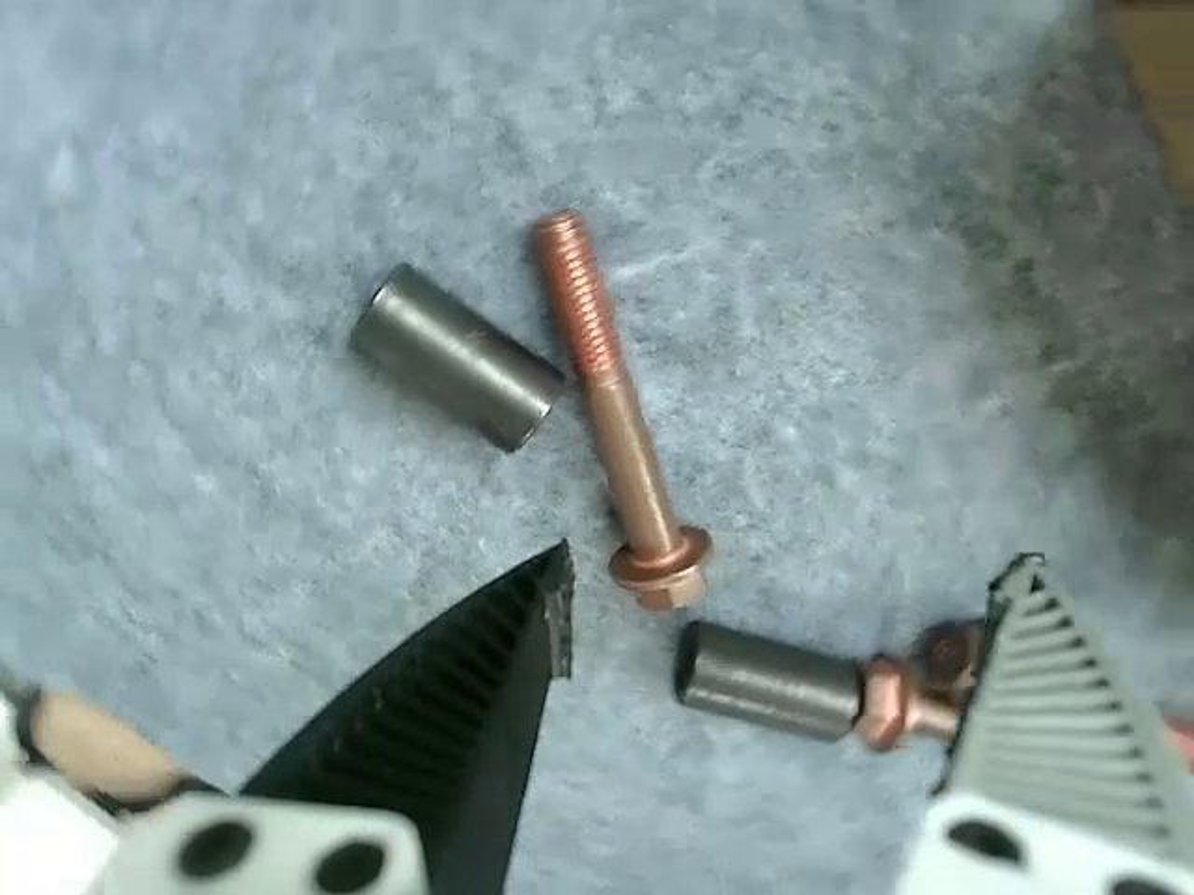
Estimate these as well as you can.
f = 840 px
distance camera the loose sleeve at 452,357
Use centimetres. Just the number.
13.9
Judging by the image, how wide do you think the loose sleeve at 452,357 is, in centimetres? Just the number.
1.7
